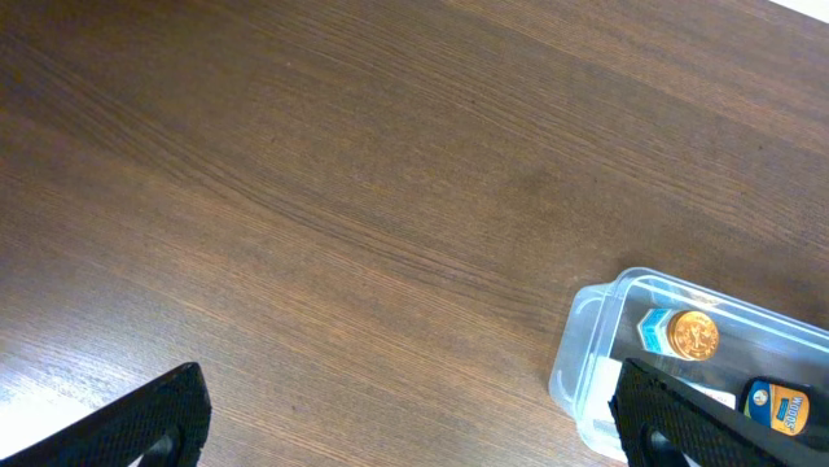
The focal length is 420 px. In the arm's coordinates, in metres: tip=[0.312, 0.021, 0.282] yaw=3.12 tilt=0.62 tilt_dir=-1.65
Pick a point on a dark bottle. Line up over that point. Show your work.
Dark bottle: at (786, 406)
Going straight down, the gripper lands at: (400, 322)
Error right in the image ≈ 0.336 m
Error up in the image ≈ -0.067 m
Image right, in the arm's axes = (cos(yaw), sin(yaw)) = (cos(3.12), sin(3.12)) = (-1.000, 0.022)
Image up, in the arm's axes = (-sin(yaw), cos(yaw)) = (-0.022, -1.000)
Move = error right × image right + error up × image up = 0.336 × (-1.000, 0.022) + (-0.067) × (-0.022, -1.000) = (-0.335, 0.074) m
Goal = tip + move = (0.312, 0.021) + (-0.335, 0.074) = (-0.023, 0.095) m
Distance to move = √((-0.335)² + 0.074²) = 0.343 m
Lined up already (within 0.02 m)? 0.343 ≥ 0.02, so no
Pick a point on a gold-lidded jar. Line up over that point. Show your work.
Gold-lidded jar: at (692, 328)
Going straight down, the gripper lands at: (400, 322)
Error right in the image ≈ 0.237 m
Error up in the image ≈ -0.001 m
Image right, in the arm's axes = (cos(yaw), sin(yaw)) = (cos(3.12), sin(3.12)) = (-1.000, 0.022)
Image up, in the arm's axes = (-sin(yaw), cos(yaw)) = (-0.022, -1.000)
Move = error right × image right + error up × image up = 0.237 × (-1.000, 0.022) + (-0.001) × (-0.022, -1.000) = (-0.237, 0.006) m
Goal = tip + move = (0.312, 0.021) + (-0.237, 0.006) = (0.075, 0.027) m
Distance to move = √((-0.237)² + 0.006²) = 0.237 m
Lined up already (within 0.02 m)? 0.237 ≥ 0.02, so no
